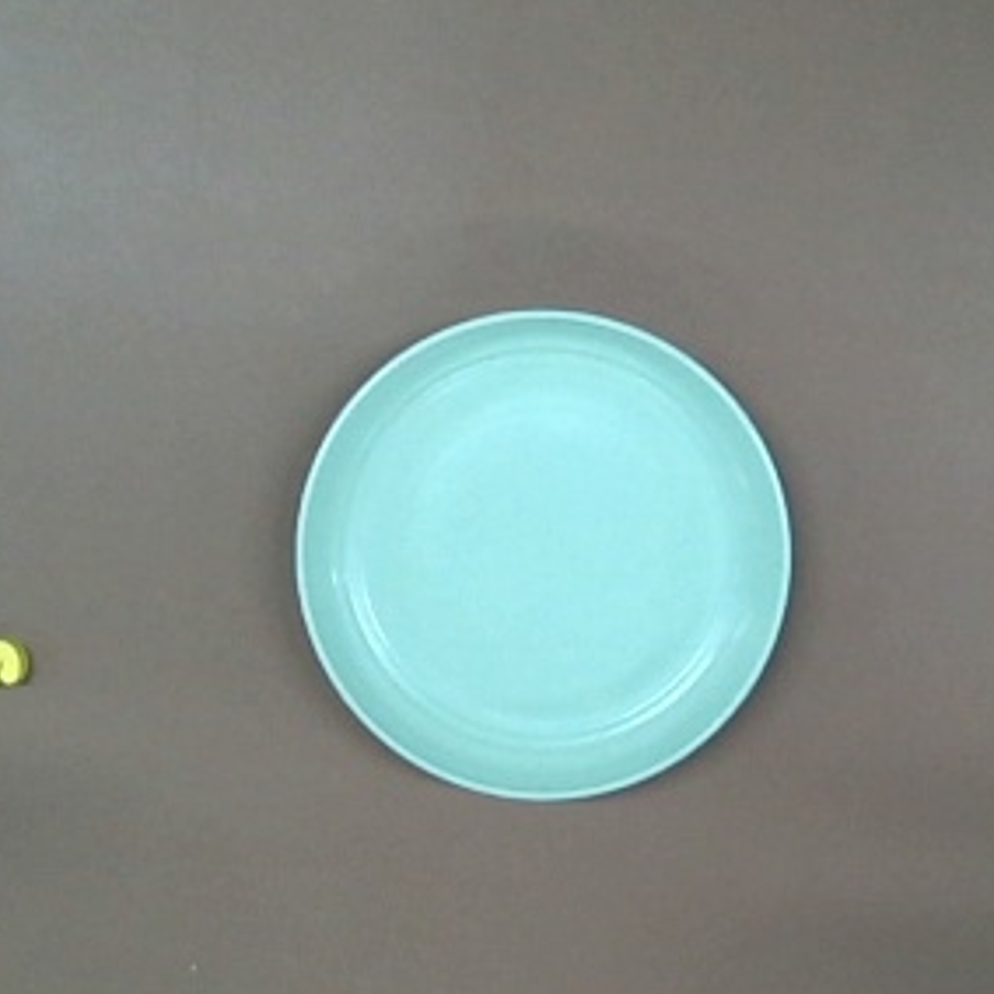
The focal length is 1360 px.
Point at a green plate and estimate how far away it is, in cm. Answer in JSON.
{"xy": [544, 554], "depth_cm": 56.7}
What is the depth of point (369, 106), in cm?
54.5
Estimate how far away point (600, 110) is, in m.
0.547
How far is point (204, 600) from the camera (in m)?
0.570
